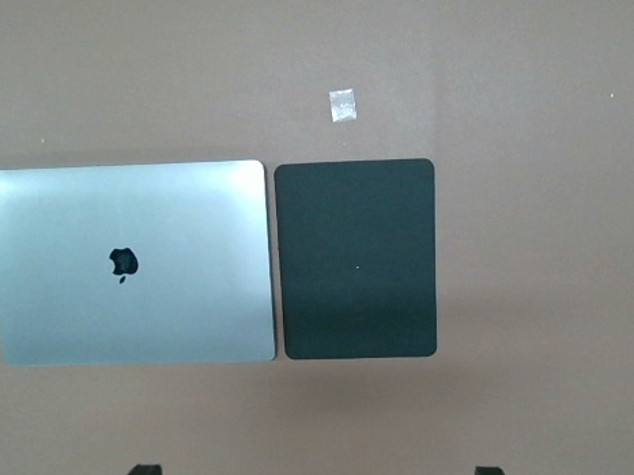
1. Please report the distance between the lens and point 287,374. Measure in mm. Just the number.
568
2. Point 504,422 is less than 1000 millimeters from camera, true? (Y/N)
Y
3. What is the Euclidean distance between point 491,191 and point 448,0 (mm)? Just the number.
187
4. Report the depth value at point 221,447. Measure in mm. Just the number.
585
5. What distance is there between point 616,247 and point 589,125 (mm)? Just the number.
125
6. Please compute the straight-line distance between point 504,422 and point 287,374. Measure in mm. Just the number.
242
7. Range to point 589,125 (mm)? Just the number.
510
